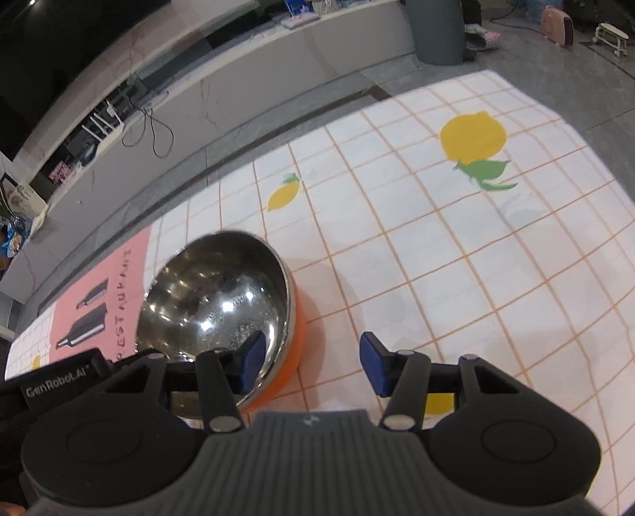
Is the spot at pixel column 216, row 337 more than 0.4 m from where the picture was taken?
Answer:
nope
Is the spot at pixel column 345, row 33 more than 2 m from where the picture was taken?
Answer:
nope
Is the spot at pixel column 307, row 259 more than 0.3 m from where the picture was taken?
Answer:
nope
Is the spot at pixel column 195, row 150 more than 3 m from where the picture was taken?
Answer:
nope
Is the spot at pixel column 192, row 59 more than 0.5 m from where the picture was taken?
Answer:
yep
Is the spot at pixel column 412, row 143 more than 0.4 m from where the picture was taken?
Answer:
nope
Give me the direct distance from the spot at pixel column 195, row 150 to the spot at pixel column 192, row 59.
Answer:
approx. 0.484 m
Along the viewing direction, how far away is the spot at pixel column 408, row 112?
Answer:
approx. 0.292 m
